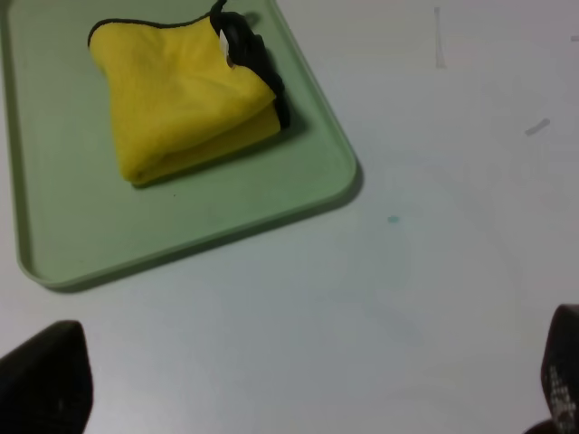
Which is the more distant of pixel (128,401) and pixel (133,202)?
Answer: pixel (133,202)
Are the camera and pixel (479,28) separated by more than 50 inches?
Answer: no
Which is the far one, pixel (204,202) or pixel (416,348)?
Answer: pixel (204,202)
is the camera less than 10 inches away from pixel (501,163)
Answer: no
